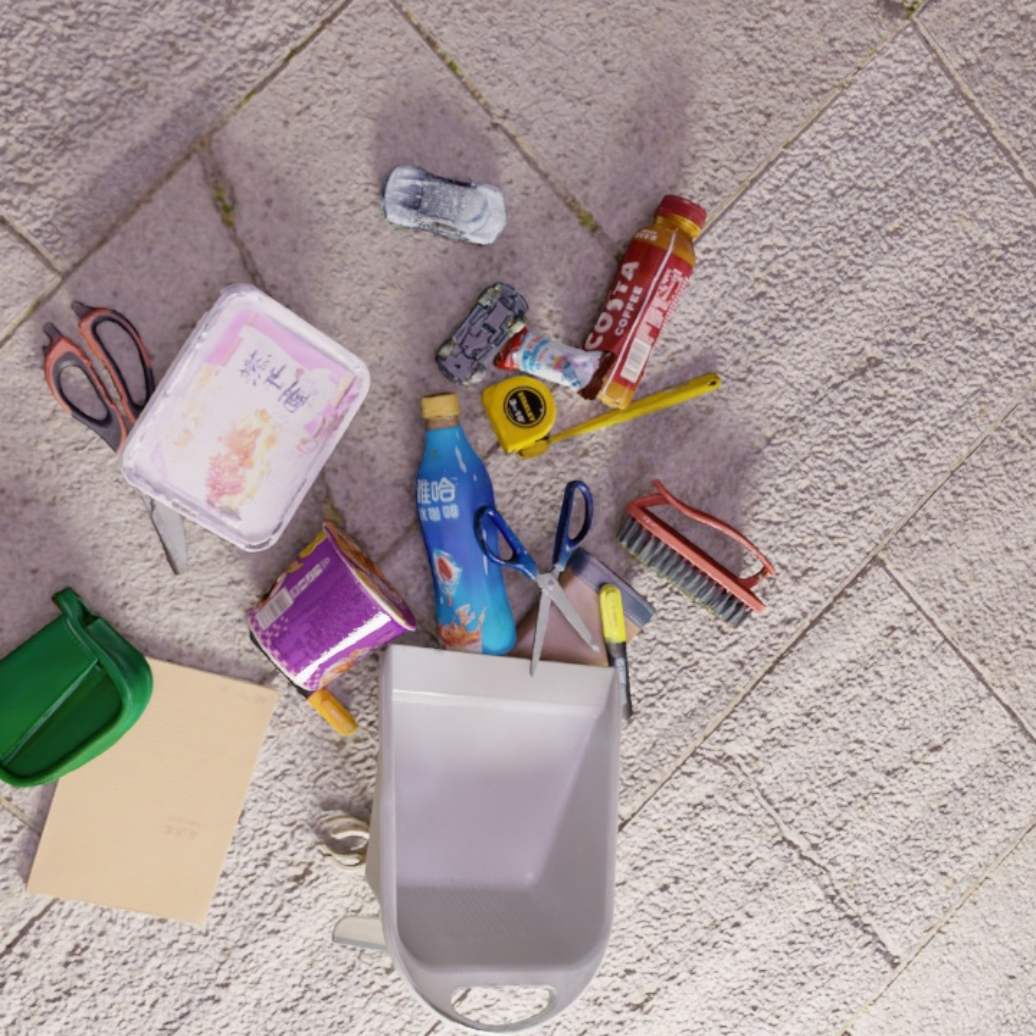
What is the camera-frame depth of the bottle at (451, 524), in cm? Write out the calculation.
Edges: (439, 394), (481, 654)
Actual size across the view ≈ 21.4 cm
Apparent size = √((481 - 439)² + (654 - 394)²) = 263 px
Focal length ≈ 1320 px
Depth = focal length · actual size / apparent size = 1320 · 21.4 / 263 = 107.4 cm
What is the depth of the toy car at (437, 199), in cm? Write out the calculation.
Edges: (383, 191), (506, 221)
Actual size across the view ≈ 10.0 cm
Apparent size = √((506 - 383)² + (221 - 191)²) = 127 px
Depth = focal length · actual size / apparent size = 1320 · 10.0 / 127 = 103.9 cm
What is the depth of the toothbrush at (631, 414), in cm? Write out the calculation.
Edges: (518, 454), (720, 379)
Actual size across the view ≈ 18.3 cm
Apparent size = √((720 - 518)² + (454 - 379)²) = 215 px
Depth = focal length · actual size / apparent size = 1320 · 18.3 / 215 = 112.4 cm
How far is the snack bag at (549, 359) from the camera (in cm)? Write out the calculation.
Edges: (503, 345), (595, 376)
Actual size across the view ≈ 7.8 cm
Apparent size = √((595 - 503)² + (376 - 345)²) = 97 px
Depth = focal length · actual size / apparent size = 1320 · 7.8 / 97 = 106.1 cm
